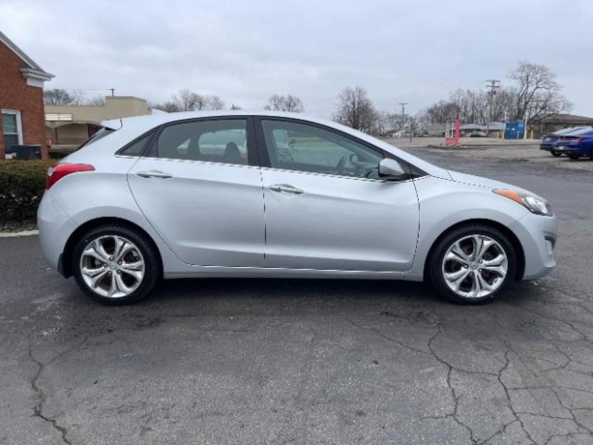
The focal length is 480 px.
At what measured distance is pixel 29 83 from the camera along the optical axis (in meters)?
16.8

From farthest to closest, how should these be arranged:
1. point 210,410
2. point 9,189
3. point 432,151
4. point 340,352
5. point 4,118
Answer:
point 432,151, point 4,118, point 9,189, point 340,352, point 210,410

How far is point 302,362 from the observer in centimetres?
310

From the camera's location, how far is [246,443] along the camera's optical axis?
2330 millimetres

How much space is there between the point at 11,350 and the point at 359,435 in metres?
2.42

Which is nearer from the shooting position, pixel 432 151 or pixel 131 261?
pixel 131 261

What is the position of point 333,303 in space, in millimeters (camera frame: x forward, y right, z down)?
(4066, 313, 691)

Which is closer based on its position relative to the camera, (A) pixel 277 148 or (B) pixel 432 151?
(A) pixel 277 148

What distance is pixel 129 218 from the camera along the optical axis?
3.83 metres

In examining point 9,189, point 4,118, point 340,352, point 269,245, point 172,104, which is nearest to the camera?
point 340,352

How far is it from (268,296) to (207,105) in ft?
255

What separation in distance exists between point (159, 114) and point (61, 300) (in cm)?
184

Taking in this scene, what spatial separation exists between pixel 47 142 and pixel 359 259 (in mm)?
22162

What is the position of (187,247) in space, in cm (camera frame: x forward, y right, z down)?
(391, -89, 20)

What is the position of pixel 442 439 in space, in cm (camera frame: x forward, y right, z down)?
(236, 72, 107)

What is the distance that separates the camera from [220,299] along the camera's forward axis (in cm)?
418

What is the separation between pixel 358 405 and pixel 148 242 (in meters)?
2.20

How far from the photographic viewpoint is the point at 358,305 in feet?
13.2

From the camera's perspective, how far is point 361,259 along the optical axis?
3.89m

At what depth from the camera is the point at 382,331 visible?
355 centimetres

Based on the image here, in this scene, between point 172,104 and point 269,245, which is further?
point 172,104

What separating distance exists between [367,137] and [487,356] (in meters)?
1.96

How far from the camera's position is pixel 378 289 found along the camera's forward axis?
4418 millimetres
